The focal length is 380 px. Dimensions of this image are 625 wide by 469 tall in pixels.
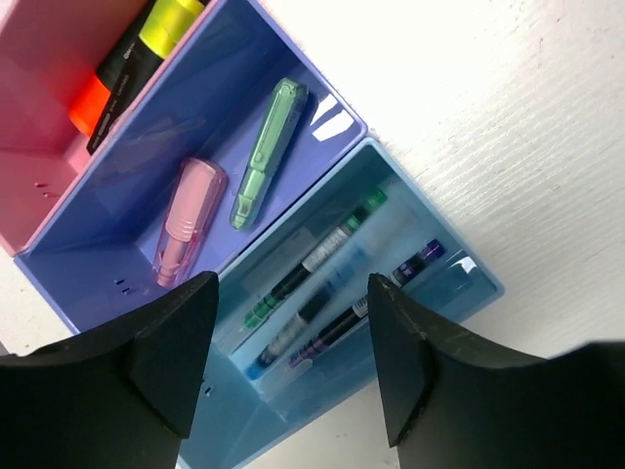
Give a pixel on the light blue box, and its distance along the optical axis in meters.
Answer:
(444, 293), 0.173 meters

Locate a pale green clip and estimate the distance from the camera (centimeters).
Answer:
(266, 151), 19.6 centimeters

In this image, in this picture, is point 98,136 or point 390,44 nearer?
point 390,44

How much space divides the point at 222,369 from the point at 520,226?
0.622 ft

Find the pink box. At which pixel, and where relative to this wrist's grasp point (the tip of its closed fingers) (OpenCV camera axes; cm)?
[29,186], offset (-15.2, -4.7, 6.7)

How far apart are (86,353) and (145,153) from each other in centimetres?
13.7

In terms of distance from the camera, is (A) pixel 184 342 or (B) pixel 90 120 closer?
(A) pixel 184 342

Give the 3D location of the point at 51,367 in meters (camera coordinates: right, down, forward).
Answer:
(-0.037, 0.019, 0.055)

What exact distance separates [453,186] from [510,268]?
5.2 cm

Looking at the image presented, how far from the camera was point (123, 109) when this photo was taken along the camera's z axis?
204mm

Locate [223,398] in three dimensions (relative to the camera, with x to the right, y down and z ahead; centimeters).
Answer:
(-4.8, 9.4, 22.4)

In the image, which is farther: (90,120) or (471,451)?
(90,120)

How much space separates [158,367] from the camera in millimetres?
93

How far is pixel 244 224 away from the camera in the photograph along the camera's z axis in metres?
0.216

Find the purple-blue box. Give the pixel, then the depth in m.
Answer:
[107, 244], 0.233 m

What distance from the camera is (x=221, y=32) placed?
152 mm

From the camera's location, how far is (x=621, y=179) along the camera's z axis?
0.591 feet

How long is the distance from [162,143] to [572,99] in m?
0.199

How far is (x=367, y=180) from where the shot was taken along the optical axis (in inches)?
8.12

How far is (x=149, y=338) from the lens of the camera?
0.087 m

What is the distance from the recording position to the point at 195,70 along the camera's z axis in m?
0.162
